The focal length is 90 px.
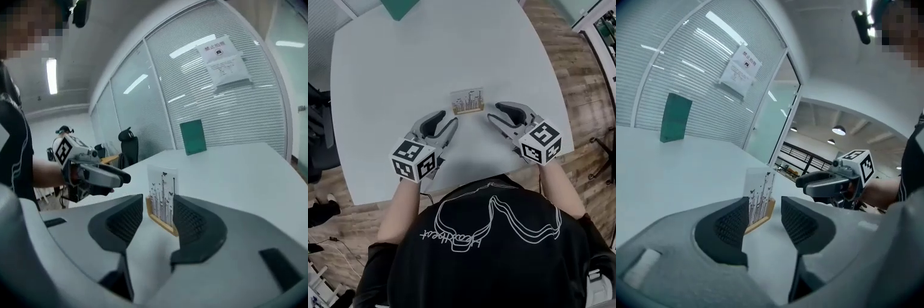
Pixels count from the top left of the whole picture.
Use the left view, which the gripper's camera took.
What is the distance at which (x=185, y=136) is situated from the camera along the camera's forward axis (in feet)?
2.12

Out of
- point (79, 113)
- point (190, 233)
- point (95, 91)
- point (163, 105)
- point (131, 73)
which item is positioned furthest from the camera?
point (79, 113)

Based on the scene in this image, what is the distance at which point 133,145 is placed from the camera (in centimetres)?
113.6

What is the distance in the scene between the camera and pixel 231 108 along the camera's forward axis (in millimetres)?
527

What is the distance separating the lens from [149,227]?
0.637ft

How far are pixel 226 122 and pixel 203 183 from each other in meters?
0.62

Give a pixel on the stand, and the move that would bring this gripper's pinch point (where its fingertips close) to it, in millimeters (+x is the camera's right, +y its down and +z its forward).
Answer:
[163, 195], offset (20, 39, 78)

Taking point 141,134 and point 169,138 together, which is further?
point 141,134

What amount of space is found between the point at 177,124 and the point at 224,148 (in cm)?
52.6

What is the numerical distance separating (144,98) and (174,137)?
2.177 ft

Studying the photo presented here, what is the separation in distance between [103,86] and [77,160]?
7.966 ft

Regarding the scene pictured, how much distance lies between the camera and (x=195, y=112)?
74.8cm

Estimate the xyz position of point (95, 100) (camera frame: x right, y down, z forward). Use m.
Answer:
(-1.771, -1.572, 2.239)

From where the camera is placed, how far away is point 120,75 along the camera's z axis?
48.86 inches

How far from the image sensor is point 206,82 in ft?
1.92

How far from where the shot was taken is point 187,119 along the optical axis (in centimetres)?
81.9

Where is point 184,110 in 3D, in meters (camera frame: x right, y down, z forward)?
(0.299, -0.428, 0.805)

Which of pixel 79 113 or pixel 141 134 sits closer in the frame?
pixel 141 134
